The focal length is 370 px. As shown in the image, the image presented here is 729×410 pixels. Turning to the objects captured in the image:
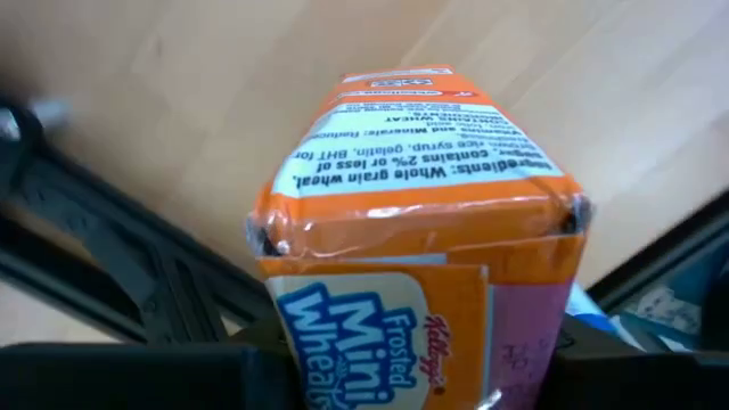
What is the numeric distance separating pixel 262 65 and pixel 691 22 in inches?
7.96

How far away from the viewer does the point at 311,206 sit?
0.04 m

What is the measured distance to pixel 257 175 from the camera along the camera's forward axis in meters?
0.19

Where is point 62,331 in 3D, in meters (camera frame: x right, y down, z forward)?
(-0.197, 0.079, 0.235)

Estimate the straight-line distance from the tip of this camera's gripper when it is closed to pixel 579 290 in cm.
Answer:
12.8

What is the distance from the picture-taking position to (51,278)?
196 millimetres

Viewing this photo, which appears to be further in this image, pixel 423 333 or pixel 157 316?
pixel 157 316

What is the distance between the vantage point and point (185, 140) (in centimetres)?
18.4

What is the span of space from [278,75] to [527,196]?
157 millimetres

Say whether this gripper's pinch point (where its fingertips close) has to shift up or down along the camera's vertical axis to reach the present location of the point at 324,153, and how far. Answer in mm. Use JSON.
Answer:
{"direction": "up", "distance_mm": 27}

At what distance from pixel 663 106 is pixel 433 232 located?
21.3 centimetres

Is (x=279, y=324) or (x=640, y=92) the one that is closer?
(x=279, y=324)

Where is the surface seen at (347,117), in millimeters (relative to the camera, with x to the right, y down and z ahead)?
(-4, -17, 67)

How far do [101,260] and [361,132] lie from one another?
0.18 meters

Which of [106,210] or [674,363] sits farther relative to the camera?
[106,210]

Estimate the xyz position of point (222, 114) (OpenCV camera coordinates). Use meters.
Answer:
(-0.071, -0.046, 0.180)

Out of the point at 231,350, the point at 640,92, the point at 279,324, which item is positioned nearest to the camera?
the point at 231,350

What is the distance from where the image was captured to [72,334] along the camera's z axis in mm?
235

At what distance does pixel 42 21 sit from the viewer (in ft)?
0.52

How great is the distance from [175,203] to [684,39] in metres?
0.27

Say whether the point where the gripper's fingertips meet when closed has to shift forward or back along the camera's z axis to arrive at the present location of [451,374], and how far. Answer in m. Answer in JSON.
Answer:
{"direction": "back", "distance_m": 0.059}

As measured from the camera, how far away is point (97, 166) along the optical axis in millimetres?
188

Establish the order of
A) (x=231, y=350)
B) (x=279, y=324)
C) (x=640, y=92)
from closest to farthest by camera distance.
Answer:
(x=231, y=350)
(x=279, y=324)
(x=640, y=92)

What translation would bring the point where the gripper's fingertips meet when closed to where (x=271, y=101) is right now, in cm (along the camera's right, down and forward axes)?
(-5.7, -7.1, 6.9)

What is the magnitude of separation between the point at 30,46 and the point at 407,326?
212 mm

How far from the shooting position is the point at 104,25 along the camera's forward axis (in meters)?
0.16

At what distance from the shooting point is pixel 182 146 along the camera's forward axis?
0.608 feet
